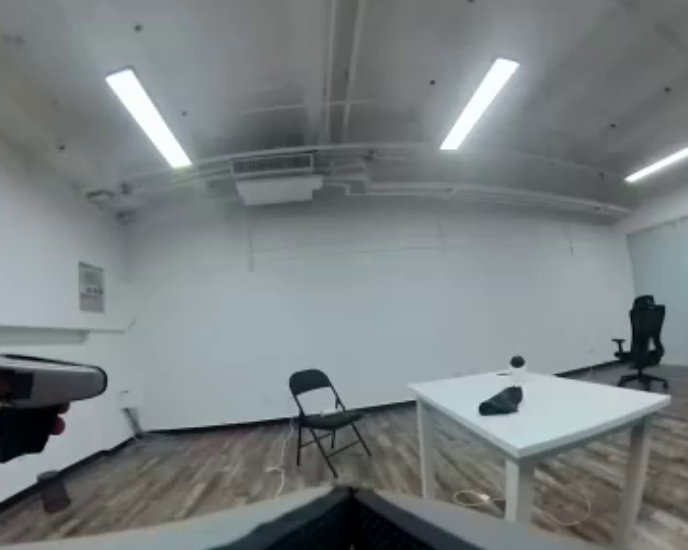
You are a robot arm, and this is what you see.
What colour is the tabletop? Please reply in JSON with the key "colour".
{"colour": "white"}
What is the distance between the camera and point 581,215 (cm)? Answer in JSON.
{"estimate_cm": 397}
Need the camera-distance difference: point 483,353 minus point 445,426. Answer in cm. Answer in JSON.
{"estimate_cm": 108}
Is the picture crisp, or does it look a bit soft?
The picture looks a bit soft, with little fine detail.
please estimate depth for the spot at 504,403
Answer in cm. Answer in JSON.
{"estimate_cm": 68}
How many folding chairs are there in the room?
There is one folding chair.
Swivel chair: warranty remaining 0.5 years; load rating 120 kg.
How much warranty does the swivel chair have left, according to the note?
The swivel chair has 0.5 years of warranty left.
